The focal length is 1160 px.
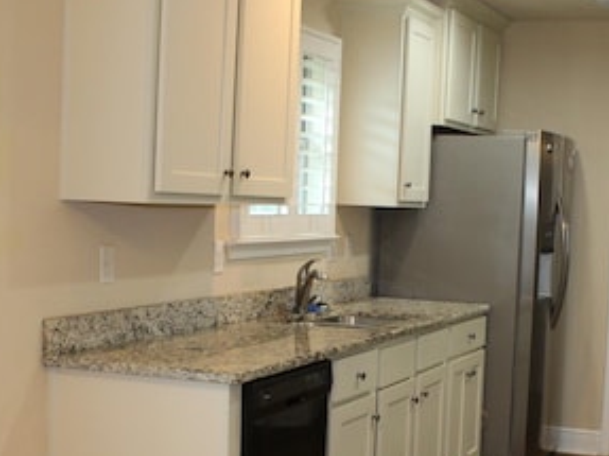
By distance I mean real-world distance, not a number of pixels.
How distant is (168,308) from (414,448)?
1270mm

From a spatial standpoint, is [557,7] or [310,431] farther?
[557,7]

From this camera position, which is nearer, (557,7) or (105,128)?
(105,128)

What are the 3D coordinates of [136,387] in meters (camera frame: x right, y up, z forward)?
(-0.48, -0.46, 3.33)

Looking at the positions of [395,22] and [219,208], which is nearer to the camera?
[219,208]

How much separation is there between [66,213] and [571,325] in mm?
3621

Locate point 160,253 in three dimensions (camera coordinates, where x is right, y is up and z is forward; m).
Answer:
(-0.49, -0.09, 3.96)

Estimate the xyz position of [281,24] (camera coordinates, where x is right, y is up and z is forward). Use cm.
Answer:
(-8, 69, 399)

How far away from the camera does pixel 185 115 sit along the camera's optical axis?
3.48m

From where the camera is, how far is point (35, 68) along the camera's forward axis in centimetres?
336

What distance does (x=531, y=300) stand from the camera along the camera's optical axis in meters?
5.53

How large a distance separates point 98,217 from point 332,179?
5.60ft

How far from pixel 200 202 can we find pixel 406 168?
6.10 ft

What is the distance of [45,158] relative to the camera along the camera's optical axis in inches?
134

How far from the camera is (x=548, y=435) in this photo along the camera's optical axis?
618 centimetres

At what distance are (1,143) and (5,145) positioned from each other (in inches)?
0.7

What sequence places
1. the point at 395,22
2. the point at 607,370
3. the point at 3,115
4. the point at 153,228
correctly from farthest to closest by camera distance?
the point at 607,370, the point at 395,22, the point at 153,228, the point at 3,115

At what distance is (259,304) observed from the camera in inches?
181

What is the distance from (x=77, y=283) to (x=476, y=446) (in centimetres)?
260

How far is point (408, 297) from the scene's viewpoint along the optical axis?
5.69 m

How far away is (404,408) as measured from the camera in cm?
451

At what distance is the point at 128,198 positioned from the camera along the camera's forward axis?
3.39 m

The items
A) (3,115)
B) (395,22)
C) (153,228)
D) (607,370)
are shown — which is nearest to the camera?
(3,115)
